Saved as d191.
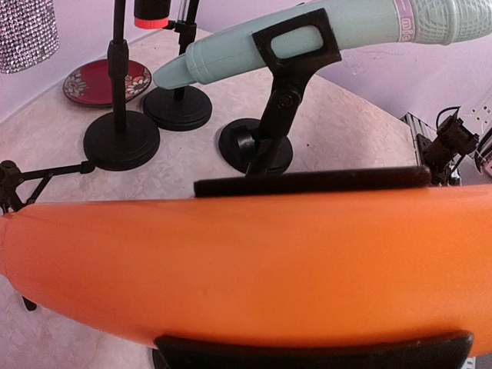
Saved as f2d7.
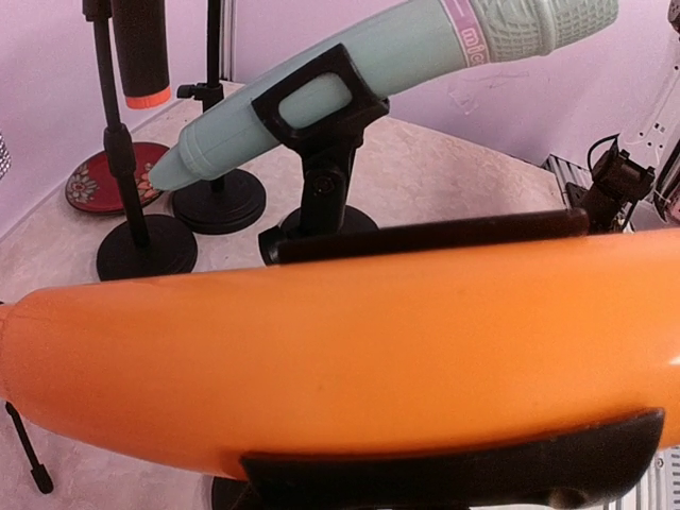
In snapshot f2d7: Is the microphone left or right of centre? left
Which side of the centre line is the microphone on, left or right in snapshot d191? left
